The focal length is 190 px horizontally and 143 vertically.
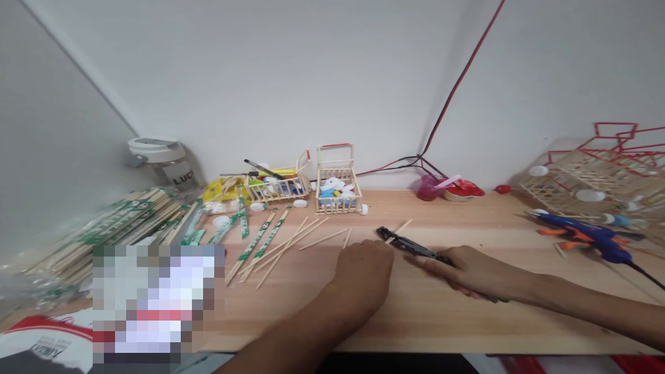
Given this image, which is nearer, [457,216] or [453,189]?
[457,216]

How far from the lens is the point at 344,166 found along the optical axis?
0.460m

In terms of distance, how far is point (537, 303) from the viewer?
0.208 m

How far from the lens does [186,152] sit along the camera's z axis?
407 mm

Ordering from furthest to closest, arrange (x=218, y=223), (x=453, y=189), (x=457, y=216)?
(x=453, y=189) → (x=457, y=216) → (x=218, y=223)

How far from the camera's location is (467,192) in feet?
1.615

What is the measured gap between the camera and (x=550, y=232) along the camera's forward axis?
40.3 cm

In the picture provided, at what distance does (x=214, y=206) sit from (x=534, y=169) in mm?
754

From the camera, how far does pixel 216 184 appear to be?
1.434ft

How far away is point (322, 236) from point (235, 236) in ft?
0.561

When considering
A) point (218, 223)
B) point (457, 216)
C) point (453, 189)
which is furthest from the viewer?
point (453, 189)

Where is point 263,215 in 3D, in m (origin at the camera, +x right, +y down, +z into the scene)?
(-0.155, 0.084, 0.412)

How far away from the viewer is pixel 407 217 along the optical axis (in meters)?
0.433

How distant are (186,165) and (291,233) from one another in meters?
0.315

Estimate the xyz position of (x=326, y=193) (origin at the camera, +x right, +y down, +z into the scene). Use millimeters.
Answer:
(-14, 21, 420)

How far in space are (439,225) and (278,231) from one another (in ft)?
1.129

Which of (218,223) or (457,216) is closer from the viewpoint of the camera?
(218,223)

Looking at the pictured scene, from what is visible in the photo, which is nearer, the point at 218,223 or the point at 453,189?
the point at 218,223

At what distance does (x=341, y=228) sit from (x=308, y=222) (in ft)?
0.234

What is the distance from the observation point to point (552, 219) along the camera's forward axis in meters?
0.401

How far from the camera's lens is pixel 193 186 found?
44.8cm

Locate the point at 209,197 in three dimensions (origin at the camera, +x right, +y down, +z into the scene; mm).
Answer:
(-283, 31, 417)

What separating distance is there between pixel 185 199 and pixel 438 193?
1.986 ft
